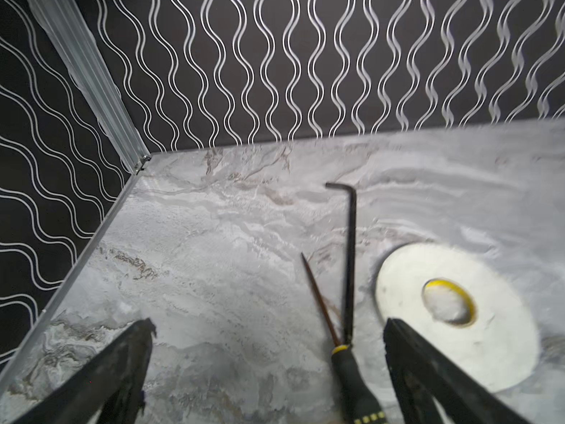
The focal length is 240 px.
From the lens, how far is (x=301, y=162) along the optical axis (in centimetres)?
39.8

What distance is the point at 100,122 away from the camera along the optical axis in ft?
1.35

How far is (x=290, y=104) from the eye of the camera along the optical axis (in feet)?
1.45

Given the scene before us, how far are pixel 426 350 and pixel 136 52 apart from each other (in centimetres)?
50.8

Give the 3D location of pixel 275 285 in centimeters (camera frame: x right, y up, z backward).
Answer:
(-0.8, -7.1, -25.8)

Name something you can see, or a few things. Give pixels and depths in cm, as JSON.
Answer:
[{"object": "yellow core", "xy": [454, 318], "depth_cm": 22.4}, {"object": "black L-shaped hex key", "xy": [351, 256], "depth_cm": 27.0}]

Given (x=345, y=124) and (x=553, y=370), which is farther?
(x=345, y=124)

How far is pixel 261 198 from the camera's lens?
0.35 m

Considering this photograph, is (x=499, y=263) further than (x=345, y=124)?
No

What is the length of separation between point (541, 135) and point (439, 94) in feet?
0.52

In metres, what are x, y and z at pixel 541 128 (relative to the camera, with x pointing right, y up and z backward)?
(0.420, 0.127, -0.408)

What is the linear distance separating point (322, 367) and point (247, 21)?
0.43 metres

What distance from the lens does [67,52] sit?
0.34 m

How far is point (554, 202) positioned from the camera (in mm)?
305

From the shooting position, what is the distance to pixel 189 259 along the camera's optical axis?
0.937ft

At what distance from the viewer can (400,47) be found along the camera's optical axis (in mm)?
389

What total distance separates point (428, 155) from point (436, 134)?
66mm

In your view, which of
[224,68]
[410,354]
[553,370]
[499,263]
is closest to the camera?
[410,354]
